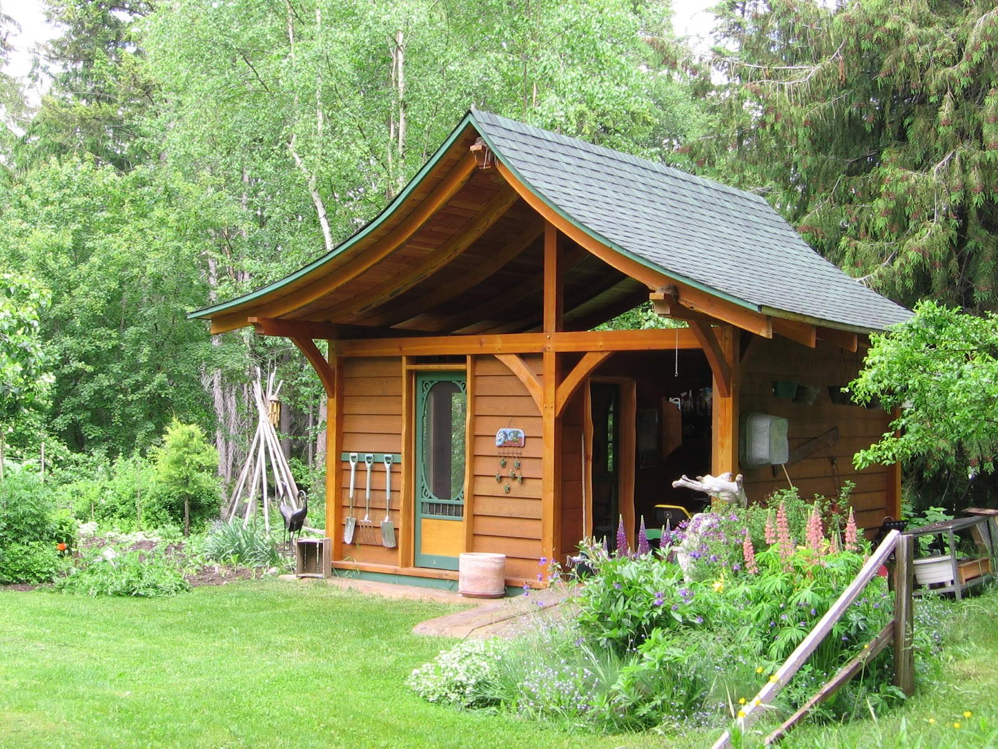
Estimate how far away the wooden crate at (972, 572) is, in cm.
910.9
